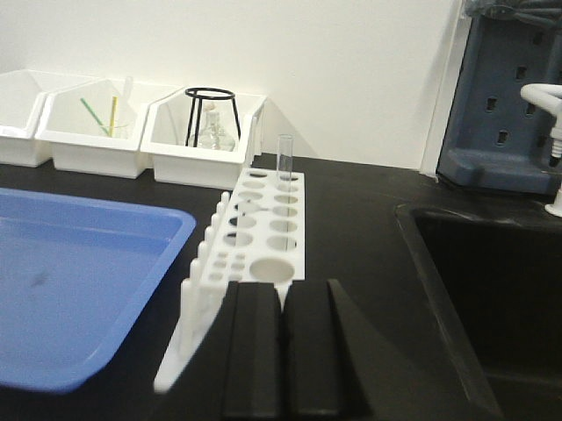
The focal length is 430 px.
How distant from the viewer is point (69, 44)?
0.82m

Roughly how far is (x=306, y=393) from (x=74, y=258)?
44.1 centimetres

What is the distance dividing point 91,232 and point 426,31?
2.061 ft

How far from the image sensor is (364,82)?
2.619 feet

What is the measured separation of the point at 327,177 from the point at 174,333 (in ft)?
1.52

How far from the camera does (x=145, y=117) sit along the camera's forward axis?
25.65 inches

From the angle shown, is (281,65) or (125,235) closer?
(125,235)

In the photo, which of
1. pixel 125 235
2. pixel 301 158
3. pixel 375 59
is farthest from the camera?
pixel 301 158

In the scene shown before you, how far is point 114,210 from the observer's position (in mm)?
508

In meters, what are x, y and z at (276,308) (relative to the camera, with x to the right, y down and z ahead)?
(-0.001, 0.026, 0.102)

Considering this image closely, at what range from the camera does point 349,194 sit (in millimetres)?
699

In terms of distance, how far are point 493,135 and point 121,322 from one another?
2.331 ft

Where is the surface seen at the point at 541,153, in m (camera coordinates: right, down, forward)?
(0.474, -0.079, 0.789)

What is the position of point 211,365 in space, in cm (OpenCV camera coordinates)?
(-1.3, 3.2, 8.1)

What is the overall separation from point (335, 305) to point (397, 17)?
2.480 feet

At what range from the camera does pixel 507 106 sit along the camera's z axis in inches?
30.06

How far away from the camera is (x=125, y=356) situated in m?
0.34

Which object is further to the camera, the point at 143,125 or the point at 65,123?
the point at 65,123

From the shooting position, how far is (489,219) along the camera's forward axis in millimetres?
657

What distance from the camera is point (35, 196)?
20.33 inches

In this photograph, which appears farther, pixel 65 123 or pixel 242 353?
pixel 65 123

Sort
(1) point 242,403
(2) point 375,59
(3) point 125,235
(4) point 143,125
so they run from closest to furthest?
(1) point 242,403, (3) point 125,235, (4) point 143,125, (2) point 375,59

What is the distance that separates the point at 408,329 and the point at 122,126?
645 mm
